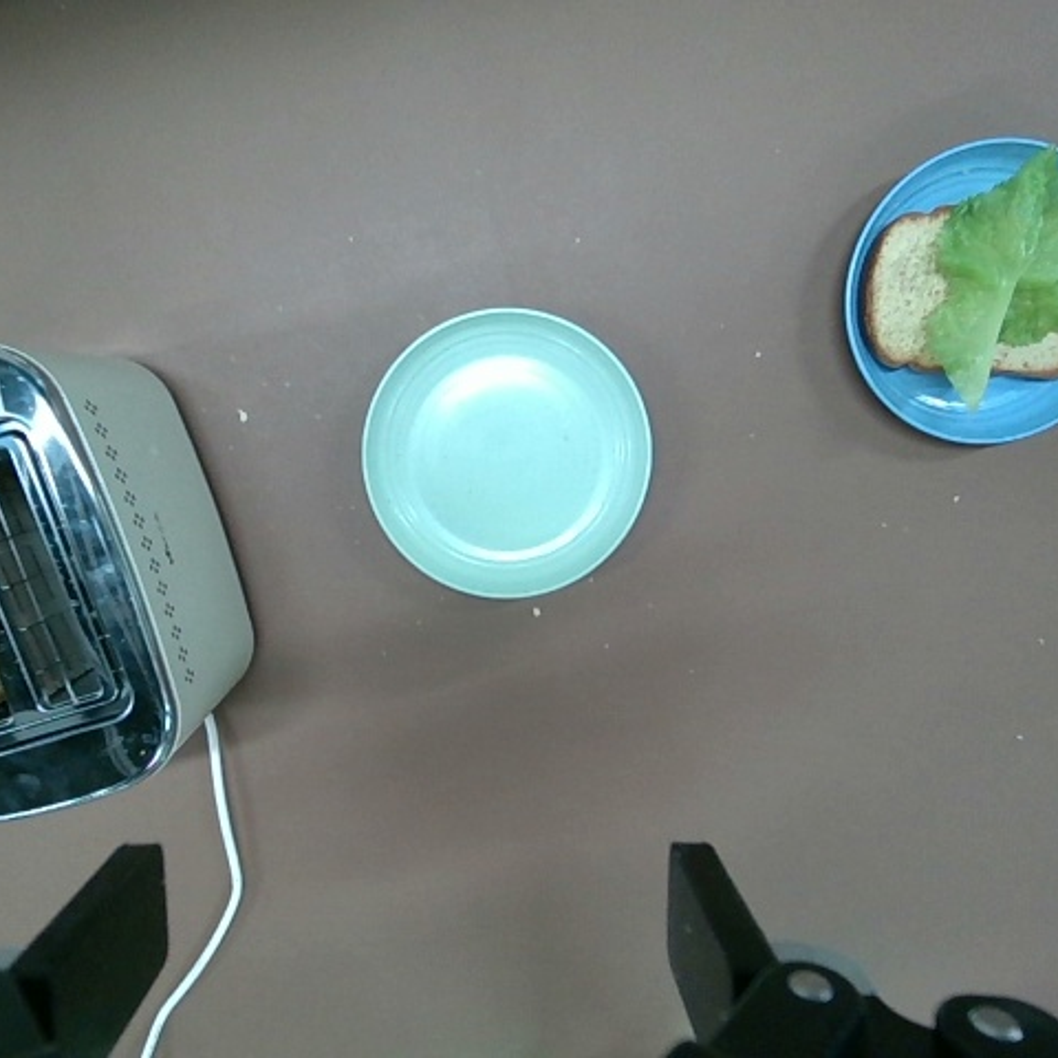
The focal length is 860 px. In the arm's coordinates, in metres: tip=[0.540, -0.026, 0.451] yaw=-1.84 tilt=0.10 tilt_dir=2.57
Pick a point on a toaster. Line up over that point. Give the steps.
Toaster: pixel (54, 468)
Where the gripper would land: (479, 507)
Offset right in the picture ≈ -0.211 m
Offset up in the picture ≈ 0.051 m
Picture right, in the arm's axes = (cos(yaw), sin(yaw)) = (cos(-1.84), sin(-1.84)) = (-0.266, -0.964)
Picture up, in the arm's axes = (-sin(yaw), cos(yaw)) = (0.964, -0.266)
Move = offset right × picture right + offset up × picture up = -0.211 × (-0.266, -0.964) + 0.051 × (0.964, -0.266) = (0.105, 0.190) m
Target = tip + move = (0.540, -0.026) + (0.105, 0.190) = (0.645, 0.164) m
Distance to move = √(0.105² + 0.190²) = 0.217 m
Lined up before moving (within 0.02 m)? 0.217 ≥ 0.02, so no
